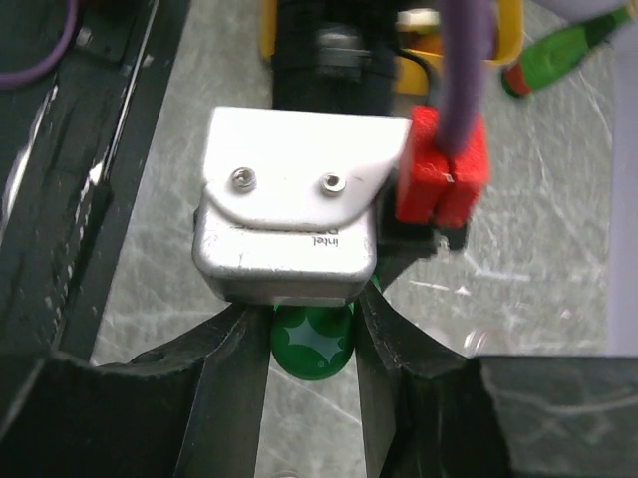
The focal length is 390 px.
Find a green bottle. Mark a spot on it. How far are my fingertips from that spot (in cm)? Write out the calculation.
Where the fingertips would meet: pixel (312, 285), depth ≈ 14.9 cm
Green bottle: pixel (554, 55), depth ≈ 52.1 cm
Forward = object depth − fingertip depth = 52.1 − 14.9 = 37.2 cm
Right of the fingertips ≈ 31.2 cm
Down from the fingertips ≈ -26.3 cm
Distance = √(forward² + right² + down²) = √(37.2² + 31.2² + (-26.3)²) = 55.2 cm
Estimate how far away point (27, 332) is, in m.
0.350
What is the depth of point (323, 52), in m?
0.150
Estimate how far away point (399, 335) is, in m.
0.088
